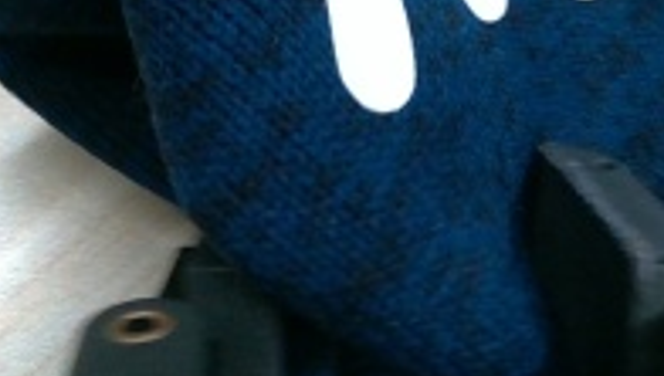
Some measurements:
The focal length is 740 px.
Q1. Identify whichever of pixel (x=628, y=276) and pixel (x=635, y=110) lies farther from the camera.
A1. pixel (x=635, y=110)

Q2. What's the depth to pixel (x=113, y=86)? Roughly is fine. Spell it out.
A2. nine centimetres

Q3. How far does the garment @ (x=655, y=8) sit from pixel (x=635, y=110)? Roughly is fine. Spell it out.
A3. two centimetres

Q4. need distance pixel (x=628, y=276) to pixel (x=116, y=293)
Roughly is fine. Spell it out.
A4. seven centimetres

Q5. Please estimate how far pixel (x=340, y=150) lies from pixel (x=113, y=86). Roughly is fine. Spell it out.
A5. three centimetres

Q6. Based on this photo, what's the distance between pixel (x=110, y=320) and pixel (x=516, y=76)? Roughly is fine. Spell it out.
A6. six centimetres

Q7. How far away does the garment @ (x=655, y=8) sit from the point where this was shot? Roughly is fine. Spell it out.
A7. eleven centimetres

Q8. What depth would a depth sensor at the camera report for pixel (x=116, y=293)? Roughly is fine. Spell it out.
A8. eleven centimetres

